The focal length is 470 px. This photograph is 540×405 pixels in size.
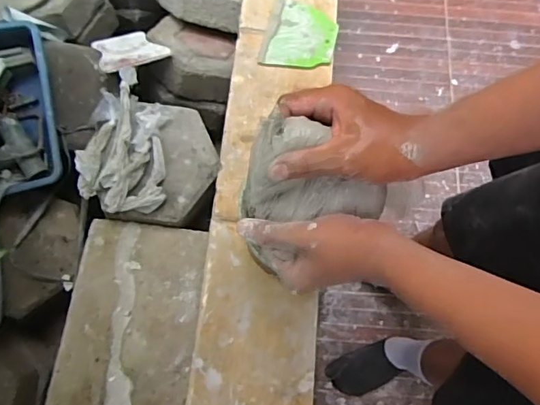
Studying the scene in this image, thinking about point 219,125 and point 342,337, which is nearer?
point 219,125

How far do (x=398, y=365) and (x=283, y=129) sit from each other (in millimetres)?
916

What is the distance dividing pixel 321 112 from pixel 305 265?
120 mm

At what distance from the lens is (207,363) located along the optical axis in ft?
1.843

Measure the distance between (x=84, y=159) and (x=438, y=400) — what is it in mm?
609

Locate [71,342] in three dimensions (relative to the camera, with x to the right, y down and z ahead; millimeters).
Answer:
(-286, 201, 671)

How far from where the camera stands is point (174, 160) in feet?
2.430

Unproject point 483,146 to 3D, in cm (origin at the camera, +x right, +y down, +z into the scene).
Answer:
(15.1, -4.0, 33.2)

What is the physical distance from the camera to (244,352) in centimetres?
56.8

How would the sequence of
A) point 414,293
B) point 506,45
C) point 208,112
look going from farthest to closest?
point 506,45, point 208,112, point 414,293

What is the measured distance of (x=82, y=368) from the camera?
0.662 metres

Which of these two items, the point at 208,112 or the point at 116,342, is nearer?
the point at 116,342

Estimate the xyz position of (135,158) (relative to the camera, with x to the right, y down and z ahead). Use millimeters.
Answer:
(-208, -68, 715)

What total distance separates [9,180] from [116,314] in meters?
0.266

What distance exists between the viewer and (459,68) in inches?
54.63

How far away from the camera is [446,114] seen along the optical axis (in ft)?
1.090

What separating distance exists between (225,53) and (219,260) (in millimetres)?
445

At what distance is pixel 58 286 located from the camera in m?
0.715

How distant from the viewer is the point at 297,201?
36.8 cm

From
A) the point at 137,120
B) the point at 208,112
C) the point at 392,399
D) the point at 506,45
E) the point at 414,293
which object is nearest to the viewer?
the point at 414,293

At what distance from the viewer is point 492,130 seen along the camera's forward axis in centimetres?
32.6

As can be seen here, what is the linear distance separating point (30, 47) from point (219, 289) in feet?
1.648

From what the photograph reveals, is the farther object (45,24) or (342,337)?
(342,337)
